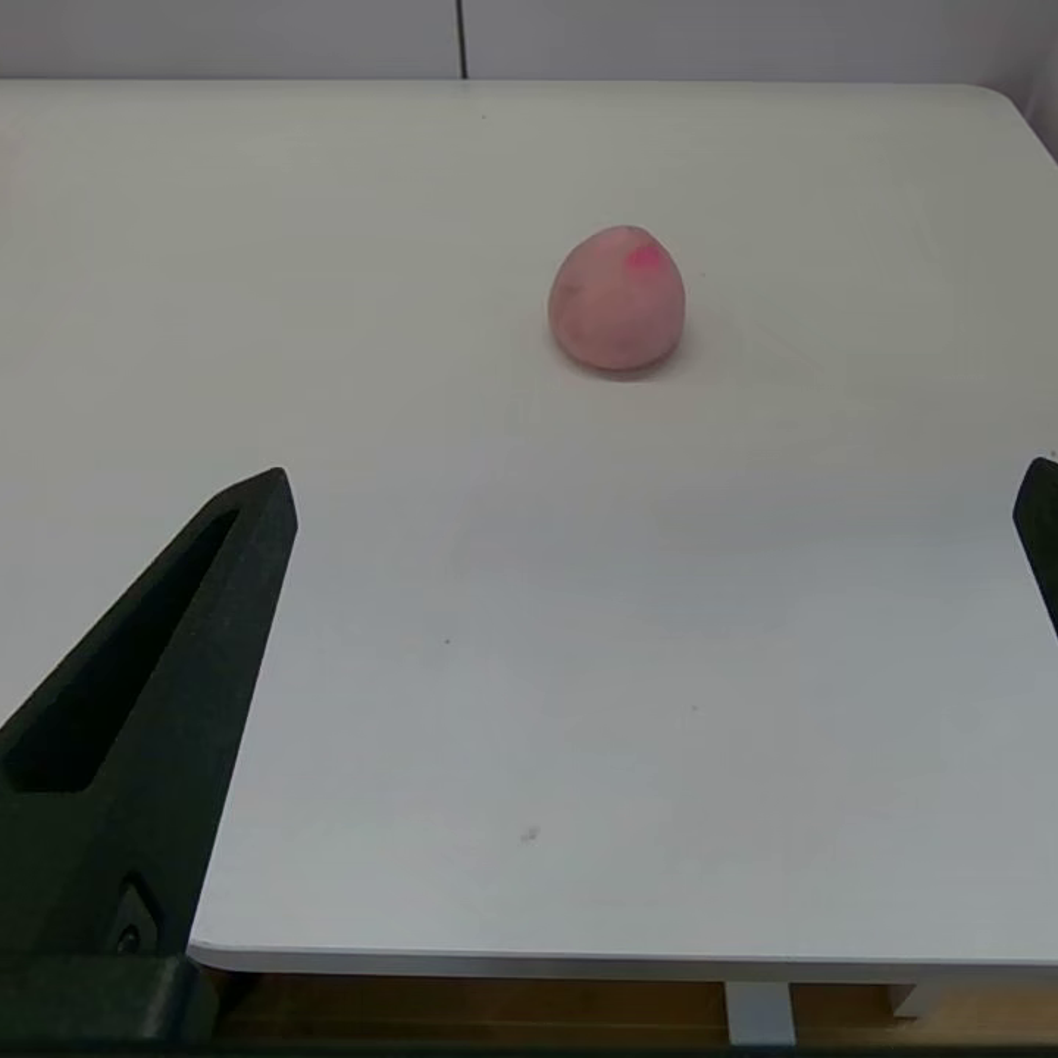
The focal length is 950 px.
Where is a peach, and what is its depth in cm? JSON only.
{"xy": [617, 300], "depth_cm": 39.0}
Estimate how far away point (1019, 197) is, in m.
0.506
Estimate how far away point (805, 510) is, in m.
0.348
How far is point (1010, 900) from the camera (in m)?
0.246
